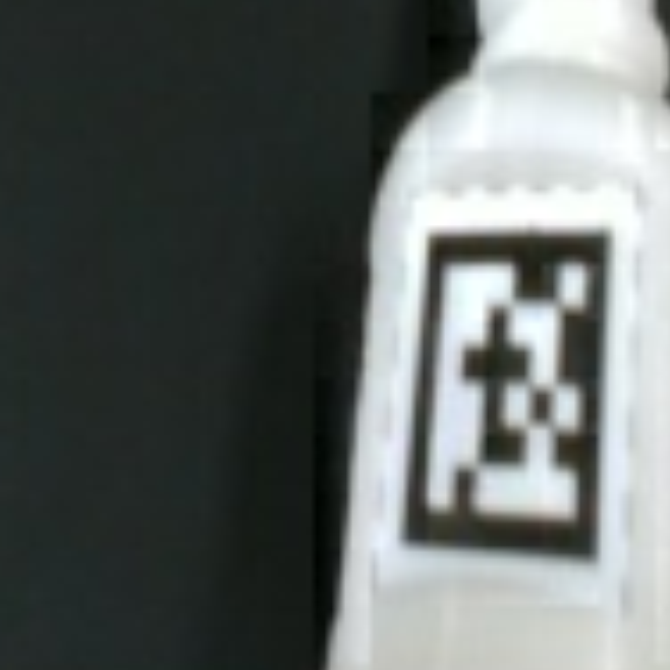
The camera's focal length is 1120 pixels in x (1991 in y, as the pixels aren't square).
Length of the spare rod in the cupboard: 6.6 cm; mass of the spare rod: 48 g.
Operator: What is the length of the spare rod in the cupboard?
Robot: The spare rod is given as 6.6 cm long.
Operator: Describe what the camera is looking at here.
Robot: A pale object with sloping shoulders and a narrower top stands on the right, carrying a label printed with a blocky square-patterned marker. The rest of the view is a plain, dark area. The picture is quite blurry and looks low in resolution.
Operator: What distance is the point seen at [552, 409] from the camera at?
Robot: The point seen at [552, 409] sits about 107 mm away.
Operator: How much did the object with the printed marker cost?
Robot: The photo doesn't show a price, so I can't tell what it cost.
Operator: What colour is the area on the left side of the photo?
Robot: Very dark grey, nearly black.
